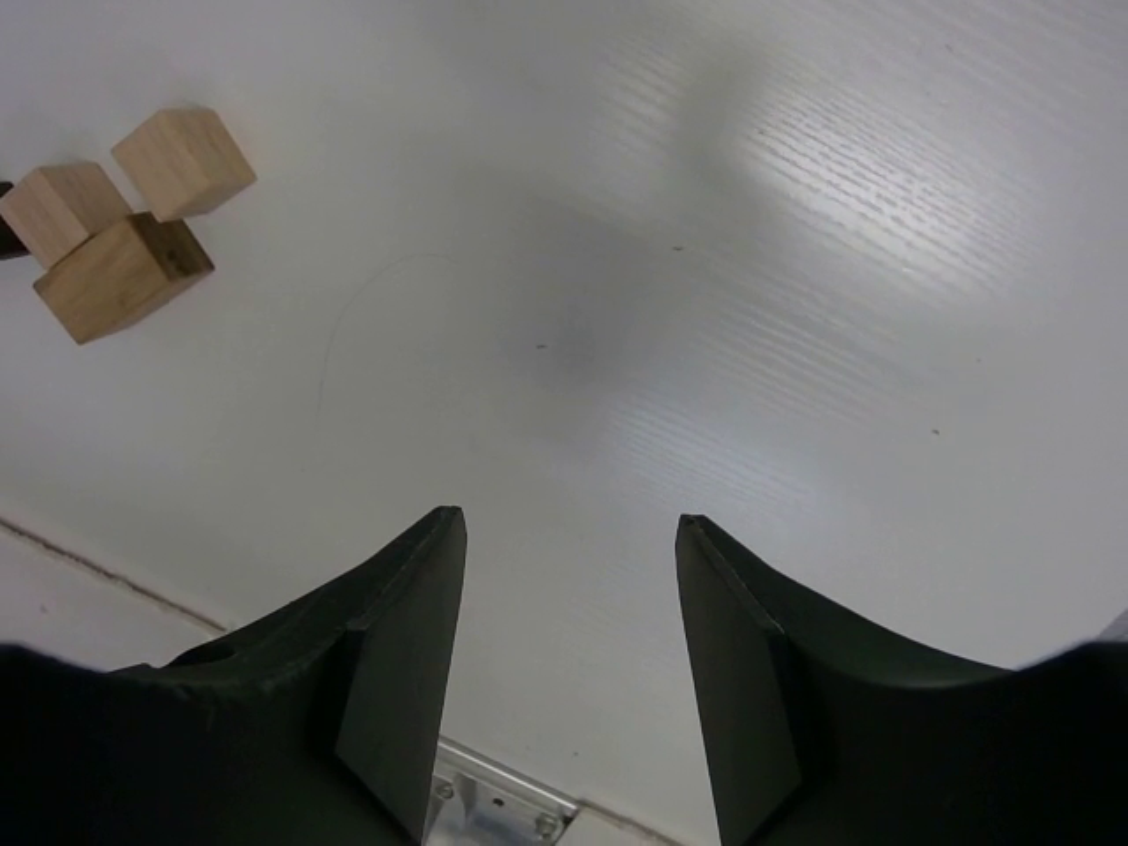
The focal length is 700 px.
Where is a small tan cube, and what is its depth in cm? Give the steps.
Location: (182, 157)
Edge pixels: (140, 190), (226, 133)
Apparent size = √((226 − 140)² + (190 − 133)²) = 103 px
True size ≈ 3.9 cm
Distance from the camera = focal length × true size / apparent size = 700 × 3.9 / 103 = 26.5 cm
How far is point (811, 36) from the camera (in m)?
0.23
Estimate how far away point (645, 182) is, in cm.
25.4
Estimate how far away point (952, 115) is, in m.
0.23
